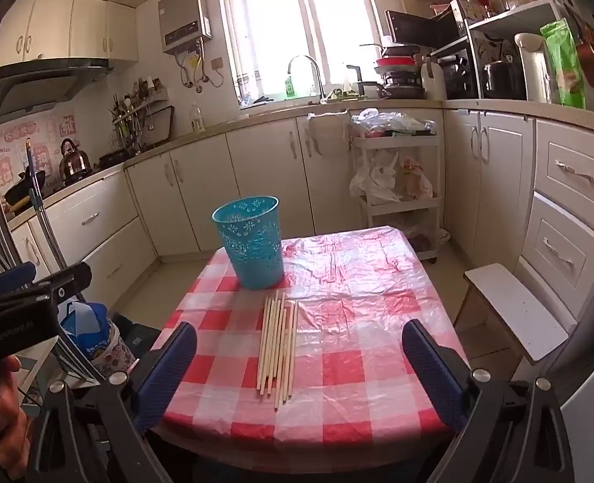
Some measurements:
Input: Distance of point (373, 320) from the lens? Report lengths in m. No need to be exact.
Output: Its depth is about 0.37 m.
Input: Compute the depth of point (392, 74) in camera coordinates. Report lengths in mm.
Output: Point (392, 74) sits about 1152 mm away.
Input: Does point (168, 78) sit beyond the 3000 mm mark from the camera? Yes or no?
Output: No
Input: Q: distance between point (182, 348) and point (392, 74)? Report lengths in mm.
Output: About 1583 mm.
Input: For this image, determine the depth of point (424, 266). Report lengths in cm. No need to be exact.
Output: Close to 112 cm.
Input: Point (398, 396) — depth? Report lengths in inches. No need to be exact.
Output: 10 in or so.
